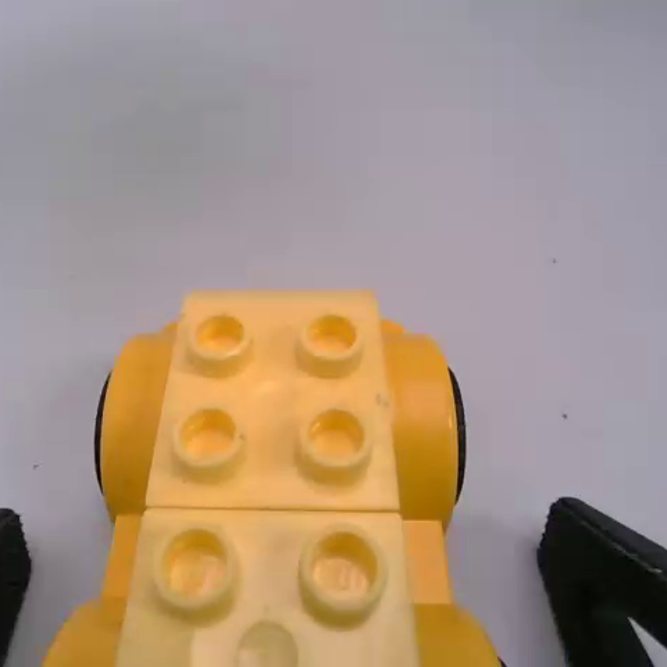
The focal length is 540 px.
### Is the block near <234, 587> positioned less than 1.8 centimeters from the arm's fingertips?
No.

